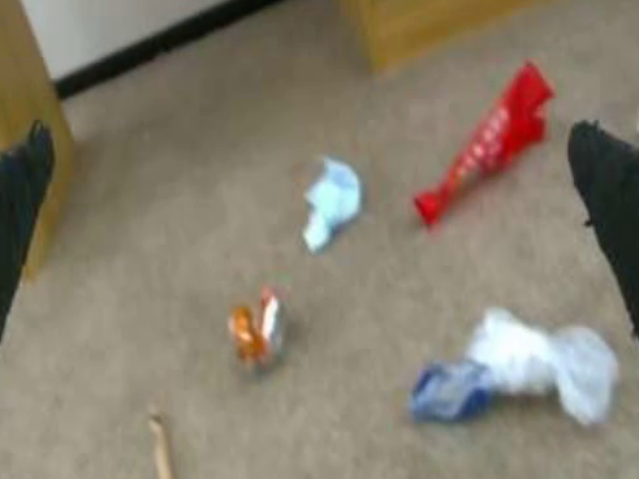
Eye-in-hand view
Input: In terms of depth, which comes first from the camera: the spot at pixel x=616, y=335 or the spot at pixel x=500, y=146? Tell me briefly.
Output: The spot at pixel x=616, y=335, I think.
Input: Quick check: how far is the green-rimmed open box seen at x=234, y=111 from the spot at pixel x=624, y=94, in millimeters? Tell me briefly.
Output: This image doesn't seem to have a green-rimmed open box in it.
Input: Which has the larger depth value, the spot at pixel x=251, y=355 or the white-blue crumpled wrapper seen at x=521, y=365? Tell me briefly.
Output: The spot at pixel x=251, y=355 is further away.
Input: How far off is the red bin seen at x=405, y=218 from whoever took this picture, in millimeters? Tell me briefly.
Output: The camera can't see the red bin from here.
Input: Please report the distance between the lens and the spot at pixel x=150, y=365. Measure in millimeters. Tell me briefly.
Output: Looks like 812 mm.
